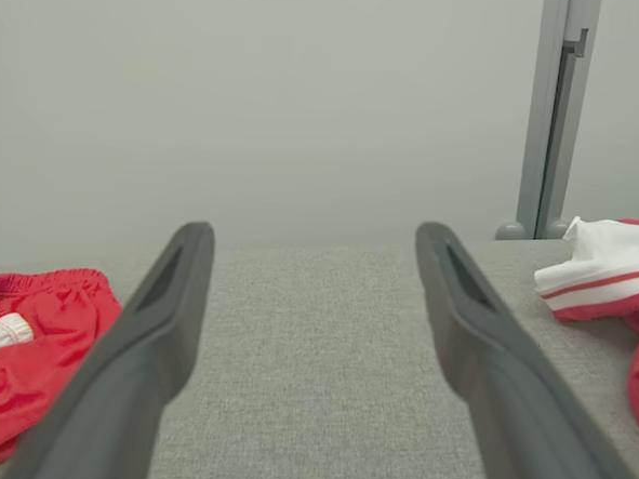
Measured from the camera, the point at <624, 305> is 11.4 inches away.
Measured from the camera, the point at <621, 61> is 24.9 inches away.
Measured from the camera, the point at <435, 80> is 25.8 inches away.
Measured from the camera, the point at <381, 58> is 25.4 inches away.
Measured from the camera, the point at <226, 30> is 25.0 inches away.
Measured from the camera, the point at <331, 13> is 24.5 inches away.
